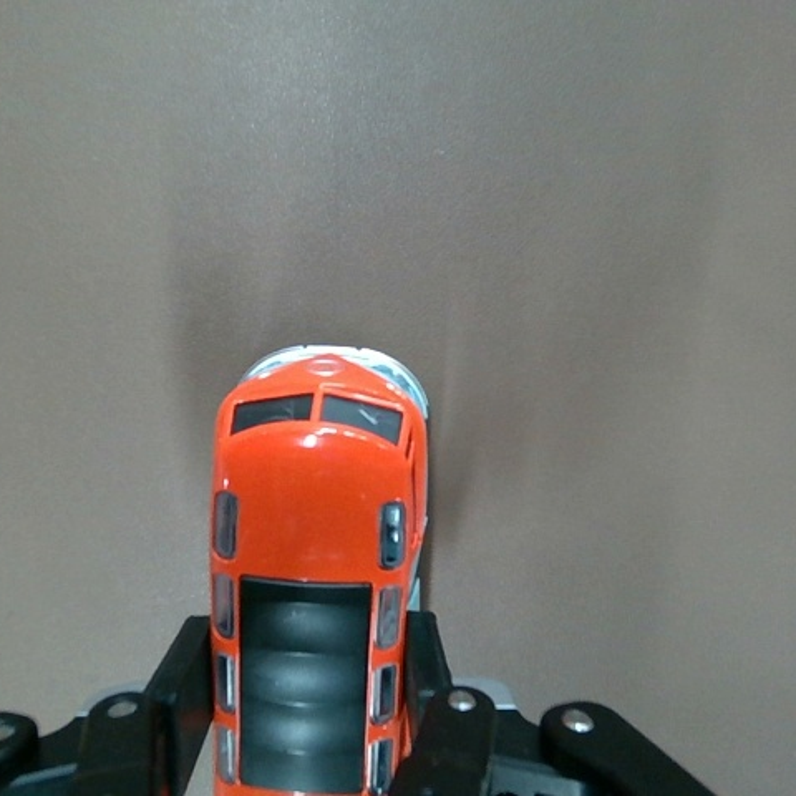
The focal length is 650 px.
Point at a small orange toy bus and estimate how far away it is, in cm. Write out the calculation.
Location: (319, 513)
Edge pixels: (211, 571), (417, 571)
Span in the image = 417 - 211 = 206 px
Actual span: about 4.4 cm
Depth = focal length * actual span / span in the image = 650 * 4.4 / 206 = 13.9 cm
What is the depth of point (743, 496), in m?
0.178
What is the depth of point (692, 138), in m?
0.163
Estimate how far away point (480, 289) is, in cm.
17.0
